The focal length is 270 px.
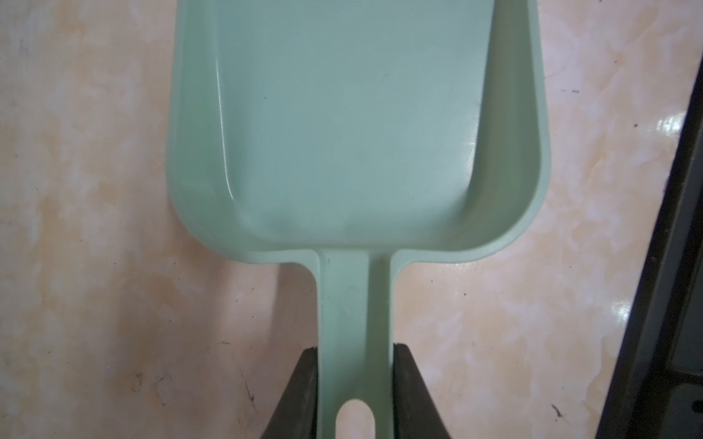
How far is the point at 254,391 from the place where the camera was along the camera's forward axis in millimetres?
142

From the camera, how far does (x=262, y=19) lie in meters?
0.108

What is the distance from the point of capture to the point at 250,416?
0.143 m

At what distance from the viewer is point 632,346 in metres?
0.141

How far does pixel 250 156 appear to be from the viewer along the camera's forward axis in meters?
0.112

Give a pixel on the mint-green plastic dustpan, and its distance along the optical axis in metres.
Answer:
(349, 106), 0.111 metres

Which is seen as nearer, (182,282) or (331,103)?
(331,103)

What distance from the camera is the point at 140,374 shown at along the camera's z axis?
0.461ft

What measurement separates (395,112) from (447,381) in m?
0.128

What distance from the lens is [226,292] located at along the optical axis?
0.445 ft

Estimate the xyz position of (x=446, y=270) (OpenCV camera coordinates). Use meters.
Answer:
(0.048, 0.024, 0.135)

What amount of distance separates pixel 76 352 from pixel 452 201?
198 millimetres

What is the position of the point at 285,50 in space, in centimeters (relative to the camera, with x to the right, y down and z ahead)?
(-2.8, -6.6, 11.0)

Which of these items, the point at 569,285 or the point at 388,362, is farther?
the point at 569,285

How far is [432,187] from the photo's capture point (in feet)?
0.368

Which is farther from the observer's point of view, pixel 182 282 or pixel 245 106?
pixel 182 282

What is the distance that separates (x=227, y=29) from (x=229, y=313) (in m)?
0.121

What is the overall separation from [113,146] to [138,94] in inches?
1.03
